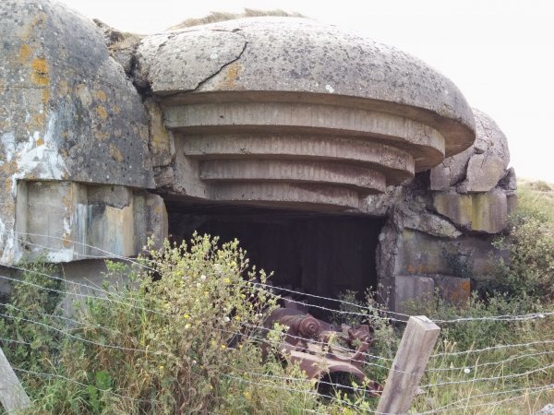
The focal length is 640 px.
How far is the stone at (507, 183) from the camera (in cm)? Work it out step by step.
Opposite edges: (509, 167), (512, 195)
Actual size ~ 27.0 cm
Apparent size = sqrt((512 - 509)**2 + (195 - 167)**2) = 28 px
Distance from the camera = focal length * actual size / apparent size = 640 * 27.0 / 28 = 617.1 cm
